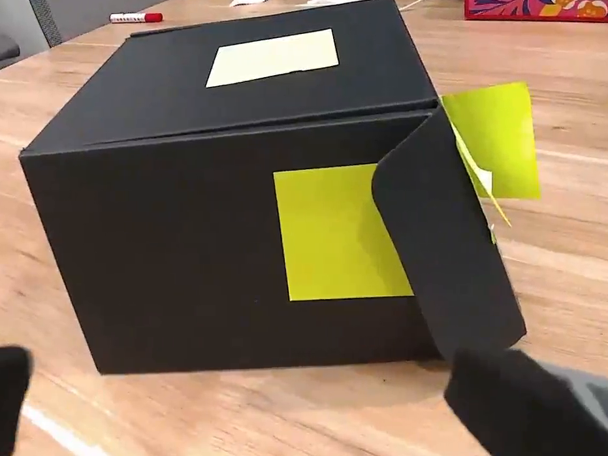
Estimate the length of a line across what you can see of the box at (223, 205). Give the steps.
Physical size ≈ 21.7 cm
Edges: (45, 232), (466, 170)
Apparent size = √((466 - 45)² + (232 - 170)²) = 426 px
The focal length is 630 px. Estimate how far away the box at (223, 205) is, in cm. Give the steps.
Depth = focal length · physical size / apparent size = 630 · 21.7 / 426 = 32.1 cm
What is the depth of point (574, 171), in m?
0.513
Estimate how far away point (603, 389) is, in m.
0.081
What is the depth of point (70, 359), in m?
0.407
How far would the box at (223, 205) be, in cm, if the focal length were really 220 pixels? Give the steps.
Depth = focal length · physical size / apparent size = 220 · 21.7 / 426 = 11.2 cm
